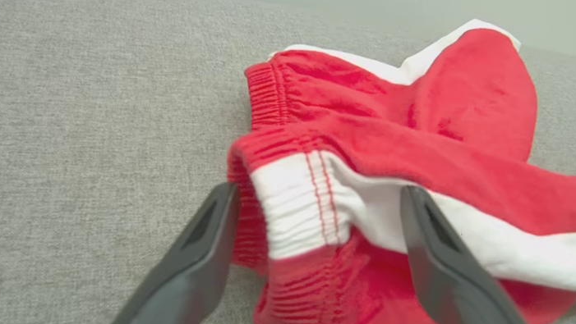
Question: Range to pixel [180, 63]? A rough figure will do.
Answer: 0.24 m

Question: Give the depth of the shorts at [476, 92] relative to the camera. A rough figure will do.
Answer: 0.24 m

Question: What distance separates pixel [384, 148] from the camera? A rough figure will do.
Answer: 0.11 m

Question: 0.1 m: is pixel [38, 58] farther than that from the camera?
Answer: yes

Question: Depth reading at pixel [422, 201]? A rough figure will do.
Answer: 0.10 m

Question: Estimate the distance between the camera and pixel [440, 63]. A rough figure will do.
Answer: 0.25 m

